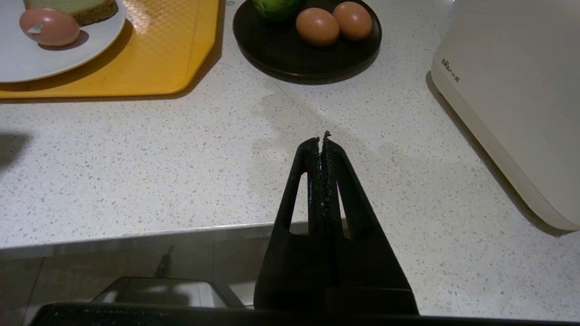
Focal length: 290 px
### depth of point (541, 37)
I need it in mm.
238 millimeters

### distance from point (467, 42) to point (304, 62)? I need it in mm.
184 millimeters

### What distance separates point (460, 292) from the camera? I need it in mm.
264 millimeters

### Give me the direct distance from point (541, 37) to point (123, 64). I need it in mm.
443 millimeters

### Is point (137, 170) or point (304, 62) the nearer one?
point (137, 170)

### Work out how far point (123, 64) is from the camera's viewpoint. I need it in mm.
376 millimeters

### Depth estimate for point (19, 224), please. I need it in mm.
270 millimeters

